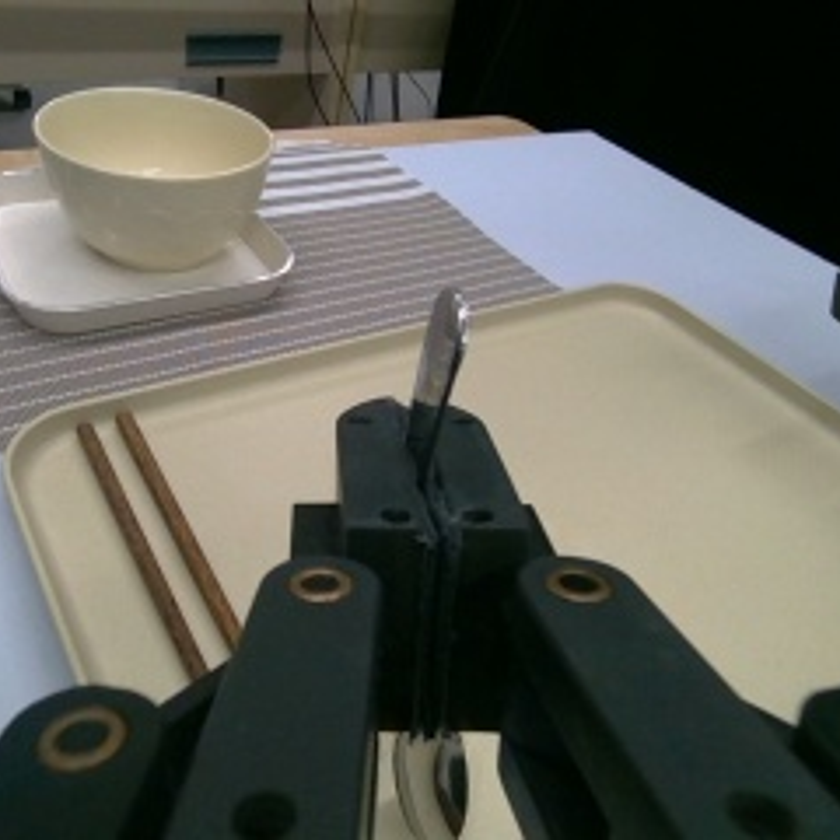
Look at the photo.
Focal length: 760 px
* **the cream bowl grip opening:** 10 centimeters
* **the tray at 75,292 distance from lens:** 38 centimeters
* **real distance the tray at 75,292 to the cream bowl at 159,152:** 11 centimeters
